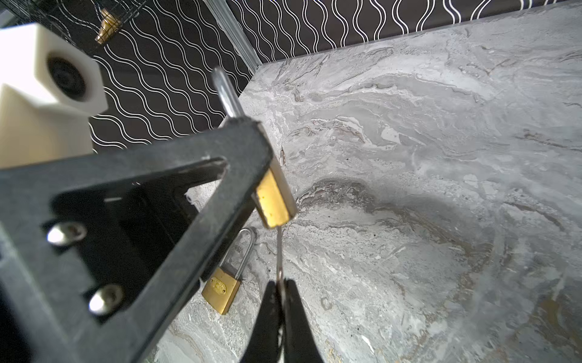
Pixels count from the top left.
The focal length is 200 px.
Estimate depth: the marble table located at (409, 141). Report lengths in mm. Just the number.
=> 282
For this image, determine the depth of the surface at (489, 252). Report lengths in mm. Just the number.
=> 190
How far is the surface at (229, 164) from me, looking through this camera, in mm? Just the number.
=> 68
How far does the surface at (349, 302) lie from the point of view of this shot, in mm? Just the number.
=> 226
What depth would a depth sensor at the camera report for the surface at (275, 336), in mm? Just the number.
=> 64
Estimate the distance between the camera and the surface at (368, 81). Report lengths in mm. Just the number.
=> 380
